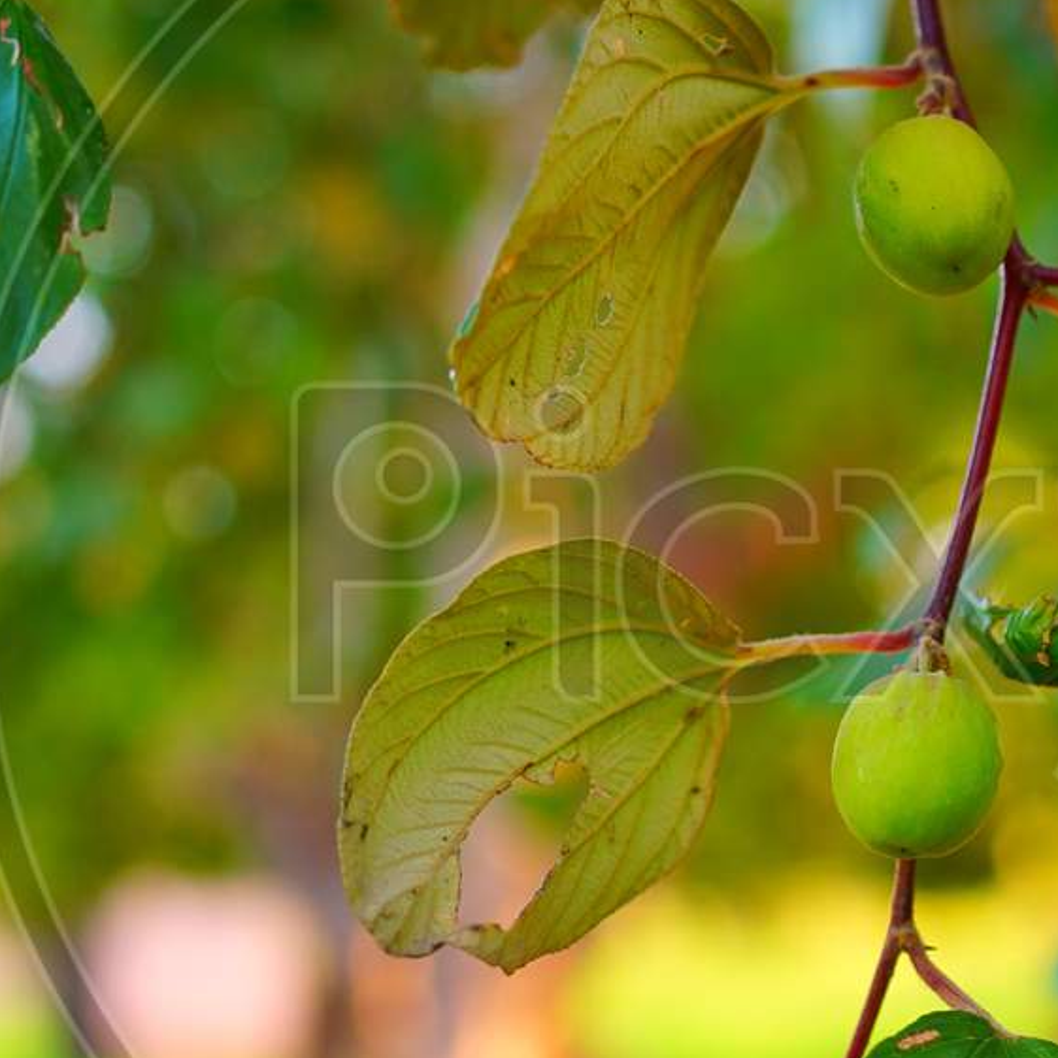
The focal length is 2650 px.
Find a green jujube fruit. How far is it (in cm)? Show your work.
Location: (917, 764)
Opposite edges: (894, 855), (940, 670)
Apparent size = √((940 - 894)² + (855 - 670)²) = 191 px
True size ≈ 1.8 cm
Distance = focal length × true size / apparent size = 2650 × 1.8 / 191 = 25.0 cm
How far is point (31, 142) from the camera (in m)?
0.25
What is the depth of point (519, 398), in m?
0.26
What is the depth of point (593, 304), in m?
0.26
